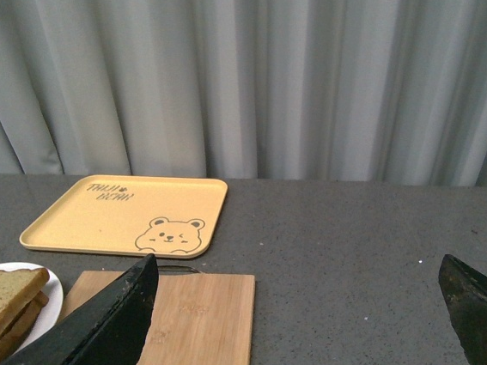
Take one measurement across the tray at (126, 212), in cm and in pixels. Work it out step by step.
Actual size ≈ 31.4 cm
Edges: (43, 212), (217, 219)
Size in pixels = √((217 - 43)² + (219 - 212)²) = 174 px
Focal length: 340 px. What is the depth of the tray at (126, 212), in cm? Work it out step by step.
Distance from the camera = focal length · actual size / size in pixels = 340 · 31.4 / 174 = 61.4 cm
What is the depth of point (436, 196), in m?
0.670
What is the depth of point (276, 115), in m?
0.696
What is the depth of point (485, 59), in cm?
61.5
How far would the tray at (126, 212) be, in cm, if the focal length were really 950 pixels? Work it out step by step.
Distance from the camera = focal length · actual size / size in pixels = 950 · 31.4 / 174 = 171.4 cm
